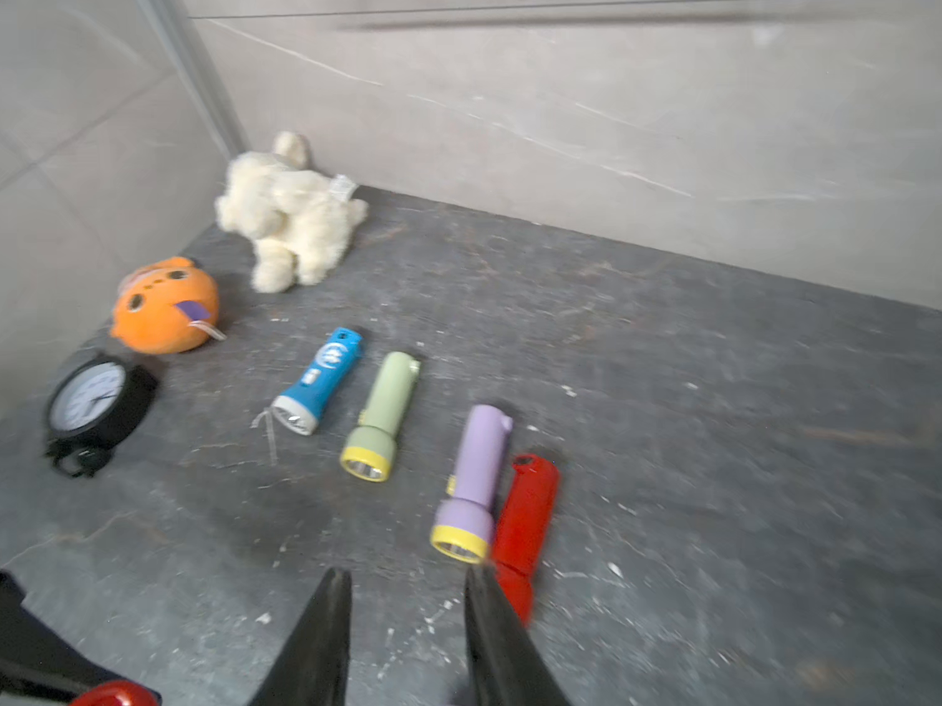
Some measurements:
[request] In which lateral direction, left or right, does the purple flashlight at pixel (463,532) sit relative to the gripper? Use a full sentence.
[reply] The purple flashlight at pixel (463,532) lies to the gripper's right.
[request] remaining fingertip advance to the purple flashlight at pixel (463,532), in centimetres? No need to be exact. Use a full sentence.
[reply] The fingertips would come level with the purple flashlight at pixel (463,532) after a forward move of 16 centimetres.
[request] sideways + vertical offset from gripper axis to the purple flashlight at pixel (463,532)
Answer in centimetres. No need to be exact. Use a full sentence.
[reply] The in-plane displacement from the gripper axis to the purple flashlight at pixel (463,532) amounts to 4 centimetres to the right and 17 centimetres down.
